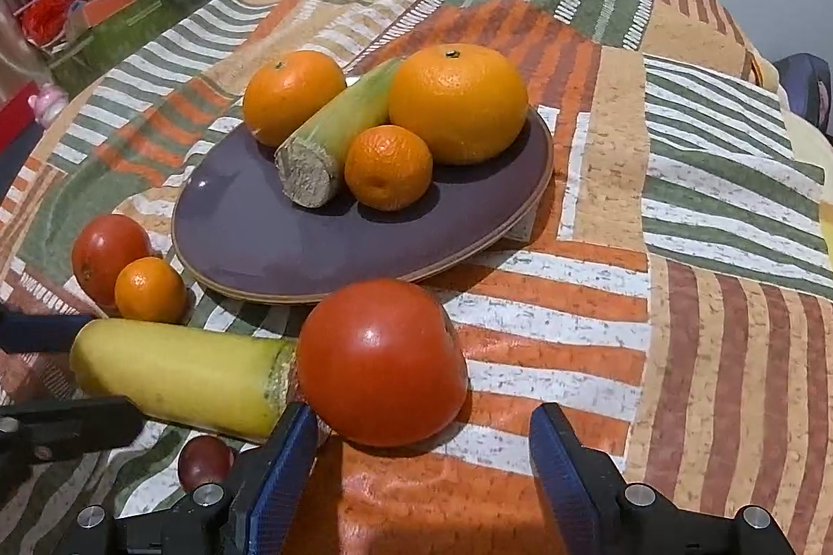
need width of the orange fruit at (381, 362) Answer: 4.6 centimetres.
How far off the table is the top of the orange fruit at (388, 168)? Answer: 2.9 centimetres.
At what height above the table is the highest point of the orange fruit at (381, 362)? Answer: 3.5 centimetres.
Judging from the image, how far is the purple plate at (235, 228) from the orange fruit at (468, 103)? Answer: 12.2 centimetres.
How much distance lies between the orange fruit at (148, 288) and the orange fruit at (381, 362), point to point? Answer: 11.3 centimetres.
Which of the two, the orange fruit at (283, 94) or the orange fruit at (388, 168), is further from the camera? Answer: The orange fruit at (283, 94).
